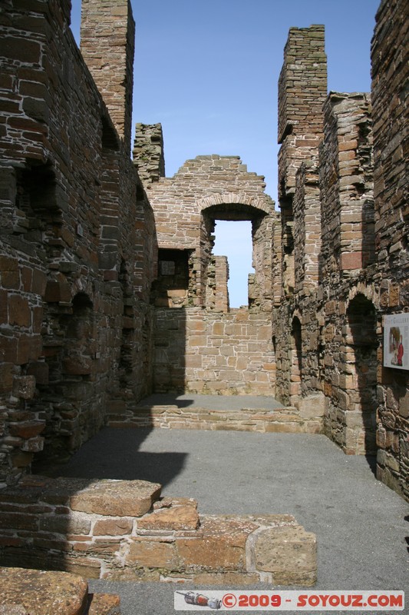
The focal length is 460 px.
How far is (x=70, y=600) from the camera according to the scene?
2.50m

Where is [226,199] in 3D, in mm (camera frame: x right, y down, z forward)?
(825, -3995, 17000)

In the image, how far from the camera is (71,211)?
6945 millimetres

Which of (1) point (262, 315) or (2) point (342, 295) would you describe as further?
(1) point (262, 315)

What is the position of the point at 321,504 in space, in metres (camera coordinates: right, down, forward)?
(1.36, 2.29, 5.34)

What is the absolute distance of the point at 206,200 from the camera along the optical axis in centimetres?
1708

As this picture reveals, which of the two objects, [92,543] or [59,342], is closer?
[92,543]

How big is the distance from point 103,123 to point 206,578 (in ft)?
26.9

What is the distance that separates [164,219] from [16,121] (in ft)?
37.7

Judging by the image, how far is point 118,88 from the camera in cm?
1066

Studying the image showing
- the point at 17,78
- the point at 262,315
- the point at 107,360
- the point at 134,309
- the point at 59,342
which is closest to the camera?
the point at 17,78

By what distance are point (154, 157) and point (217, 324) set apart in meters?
6.60

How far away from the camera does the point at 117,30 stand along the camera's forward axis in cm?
1073

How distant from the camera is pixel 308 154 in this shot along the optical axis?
13125mm

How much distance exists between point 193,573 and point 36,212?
4.84 metres

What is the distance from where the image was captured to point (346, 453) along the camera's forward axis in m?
7.51

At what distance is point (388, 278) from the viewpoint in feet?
18.9

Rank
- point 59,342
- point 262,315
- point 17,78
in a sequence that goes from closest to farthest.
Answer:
1. point 17,78
2. point 59,342
3. point 262,315

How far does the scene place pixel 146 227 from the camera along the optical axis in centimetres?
1318

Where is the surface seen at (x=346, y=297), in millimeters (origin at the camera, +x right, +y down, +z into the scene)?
(2358, -159, 7621)

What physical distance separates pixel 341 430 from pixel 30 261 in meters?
5.75

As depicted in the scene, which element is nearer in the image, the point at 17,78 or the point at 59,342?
the point at 17,78

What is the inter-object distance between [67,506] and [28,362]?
66.5 inches
